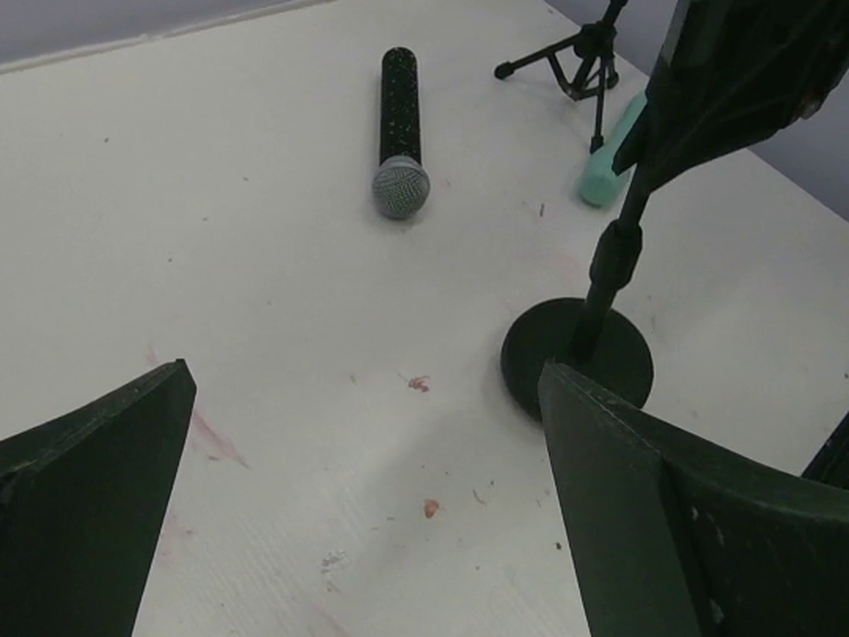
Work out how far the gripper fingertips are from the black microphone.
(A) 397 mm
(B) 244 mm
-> (A)
